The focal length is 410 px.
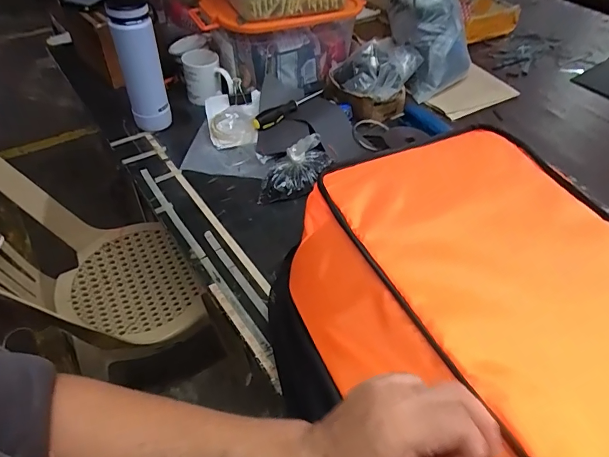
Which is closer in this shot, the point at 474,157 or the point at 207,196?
the point at 474,157

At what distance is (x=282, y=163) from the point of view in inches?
29.83

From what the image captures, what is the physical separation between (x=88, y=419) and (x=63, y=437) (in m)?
0.020

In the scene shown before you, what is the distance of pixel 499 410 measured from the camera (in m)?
0.317

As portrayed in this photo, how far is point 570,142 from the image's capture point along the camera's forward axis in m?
0.907

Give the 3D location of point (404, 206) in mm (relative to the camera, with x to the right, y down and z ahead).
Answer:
(114, -25, 468)

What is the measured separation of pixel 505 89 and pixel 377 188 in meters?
0.696

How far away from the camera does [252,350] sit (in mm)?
548

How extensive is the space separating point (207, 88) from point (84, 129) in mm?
1570

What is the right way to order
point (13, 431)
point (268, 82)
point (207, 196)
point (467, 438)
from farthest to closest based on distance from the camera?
point (268, 82)
point (207, 196)
point (13, 431)
point (467, 438)

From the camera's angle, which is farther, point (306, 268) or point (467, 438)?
point (306, 268)

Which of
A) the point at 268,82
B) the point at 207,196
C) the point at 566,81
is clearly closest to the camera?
the point at 207,196

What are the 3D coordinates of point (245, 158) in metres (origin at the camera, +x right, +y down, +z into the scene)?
(-0.114, -0.138, 0.805)

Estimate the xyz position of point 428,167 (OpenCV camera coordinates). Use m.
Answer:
(0.154, -0.076, 0.513)

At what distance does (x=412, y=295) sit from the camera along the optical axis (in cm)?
39.1

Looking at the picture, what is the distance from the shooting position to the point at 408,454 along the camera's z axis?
26.3cm

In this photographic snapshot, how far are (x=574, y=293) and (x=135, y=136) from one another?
804 mm

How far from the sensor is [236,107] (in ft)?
2.871

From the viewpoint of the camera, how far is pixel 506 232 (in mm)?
462

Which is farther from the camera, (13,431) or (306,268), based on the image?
(306,268)

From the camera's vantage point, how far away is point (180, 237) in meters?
0.702

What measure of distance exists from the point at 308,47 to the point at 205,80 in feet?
0.774

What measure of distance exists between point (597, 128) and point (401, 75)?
482 millimetres
